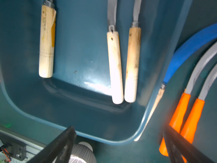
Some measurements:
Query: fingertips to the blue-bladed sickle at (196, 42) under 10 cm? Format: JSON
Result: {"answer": false}
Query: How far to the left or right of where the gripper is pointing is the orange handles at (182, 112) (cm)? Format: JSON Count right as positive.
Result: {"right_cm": 13.0}
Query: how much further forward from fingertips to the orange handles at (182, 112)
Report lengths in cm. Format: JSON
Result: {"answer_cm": 7.5}
